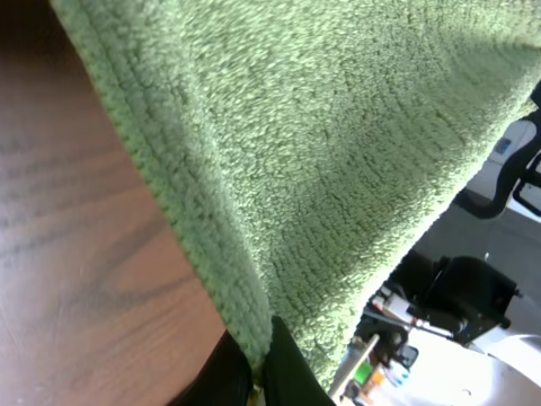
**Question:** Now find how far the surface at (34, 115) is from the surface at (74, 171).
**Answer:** Around 2.3 cm.

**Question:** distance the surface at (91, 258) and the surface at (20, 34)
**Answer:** Approximately 8.3 cm.

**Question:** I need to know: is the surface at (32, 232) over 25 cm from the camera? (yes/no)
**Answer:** no

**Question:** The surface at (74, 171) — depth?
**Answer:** Looks like 11.4 cm.

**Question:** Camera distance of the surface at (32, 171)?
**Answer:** Roughly 10.3 cm from the viewpoint.

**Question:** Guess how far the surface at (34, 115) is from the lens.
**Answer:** 9.6 cm, roughly.

